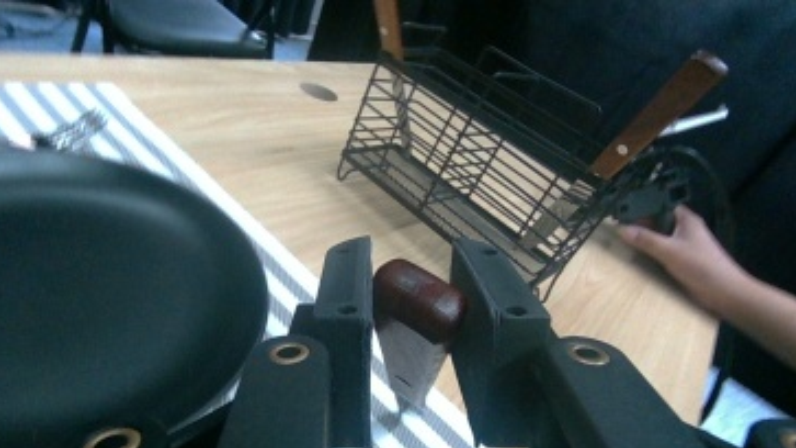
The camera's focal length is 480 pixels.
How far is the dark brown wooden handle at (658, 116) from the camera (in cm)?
23.6
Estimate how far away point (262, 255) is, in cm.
32.9
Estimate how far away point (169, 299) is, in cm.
26.4
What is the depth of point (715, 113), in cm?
49.5
